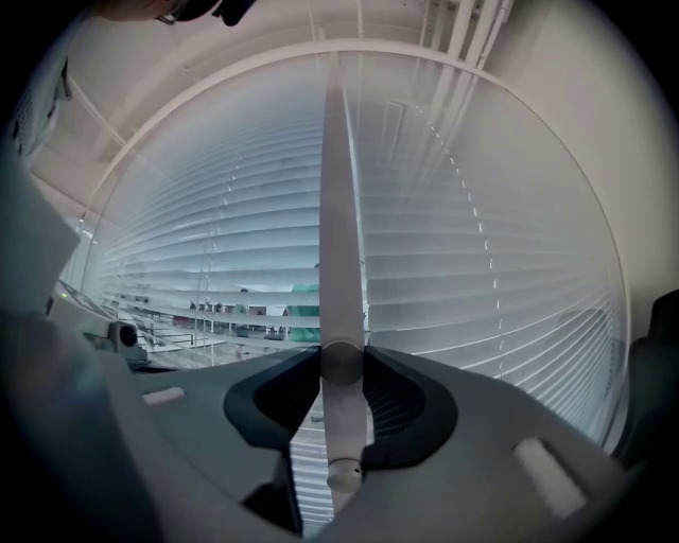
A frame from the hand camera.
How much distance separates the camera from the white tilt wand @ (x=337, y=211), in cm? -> 10.9 cm
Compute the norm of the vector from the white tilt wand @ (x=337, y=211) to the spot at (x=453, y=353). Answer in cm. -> 17.0 cm
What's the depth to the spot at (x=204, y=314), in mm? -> 155 mm
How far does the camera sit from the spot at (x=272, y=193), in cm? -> 19.2 cm
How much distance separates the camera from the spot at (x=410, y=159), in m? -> 0.197 m
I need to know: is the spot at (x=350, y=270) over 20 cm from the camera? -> No
